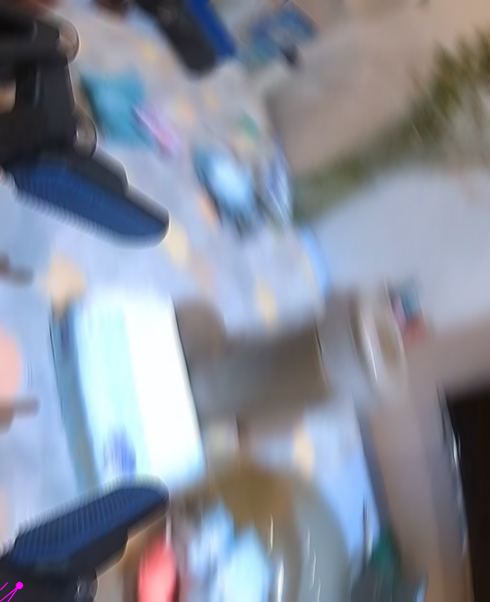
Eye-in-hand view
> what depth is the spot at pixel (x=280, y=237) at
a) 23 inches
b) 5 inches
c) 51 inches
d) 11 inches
a) 23 inches
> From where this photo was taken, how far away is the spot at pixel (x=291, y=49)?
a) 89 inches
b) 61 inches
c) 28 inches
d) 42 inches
c) 28 inches
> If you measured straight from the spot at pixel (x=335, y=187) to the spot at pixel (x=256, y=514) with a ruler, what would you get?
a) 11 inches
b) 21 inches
b) 21 inches
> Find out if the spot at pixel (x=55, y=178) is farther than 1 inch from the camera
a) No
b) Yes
b) Yes
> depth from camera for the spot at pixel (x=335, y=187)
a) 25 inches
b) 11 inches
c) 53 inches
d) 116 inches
a) 25 inches
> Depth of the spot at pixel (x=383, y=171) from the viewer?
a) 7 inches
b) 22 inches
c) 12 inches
b) 22 inches
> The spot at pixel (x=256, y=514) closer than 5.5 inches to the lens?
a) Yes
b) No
b) No
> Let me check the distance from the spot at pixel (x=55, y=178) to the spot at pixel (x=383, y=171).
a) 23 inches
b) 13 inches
a) 23 inches
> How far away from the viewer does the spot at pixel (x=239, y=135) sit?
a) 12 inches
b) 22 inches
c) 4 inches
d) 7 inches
b) 22 inches
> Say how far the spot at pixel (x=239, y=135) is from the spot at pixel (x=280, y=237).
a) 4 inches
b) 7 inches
b) 7 inches
